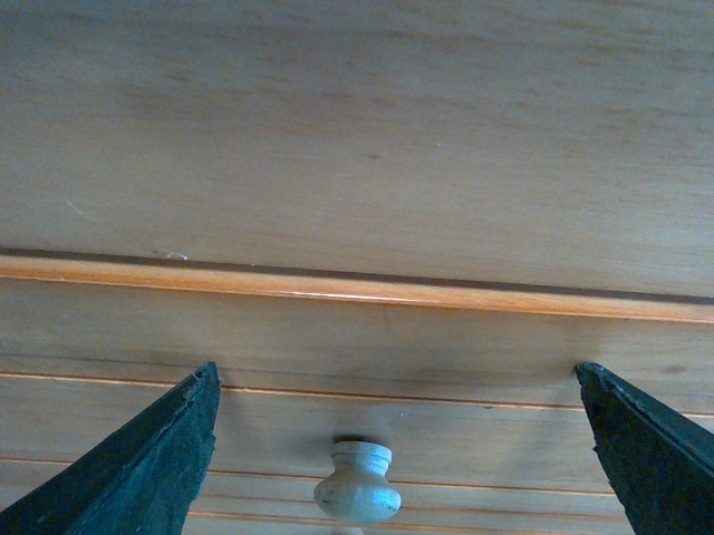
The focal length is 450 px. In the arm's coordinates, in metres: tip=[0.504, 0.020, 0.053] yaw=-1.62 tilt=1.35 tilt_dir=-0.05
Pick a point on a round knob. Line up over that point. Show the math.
Round knob: at (355, 495)
Where the gripper would land: (392, 372)
Error right in the image ≈ -0.007 m
Error up in the image ≈ -0.010 m
Image right, in the arm's axes = (cos(yaw), sin(yaw)) = (cos(-1.62), sin(-1.62)) = (-0.049, -0.999)
Image up, in the arm's axes = (-sin(yaw), cos(yaw)) = (0.999, -0.049)
Move = error right * image right + error up * image up = -0.007 * (-0.049, -0.999) + (-0.010) * (0.999, -0.049) = (-0.010, 0.007) m
New position = tip + move = (0.504, 0.020) + (-0.010, 0.007) = (0.494, 0.027) m
Distance to move = sqrt((-0.010)^2 + 0.007^2) = 0.012 m
Lined up before moving (within 0.02 m)? 0.012 < 0.02, so yes
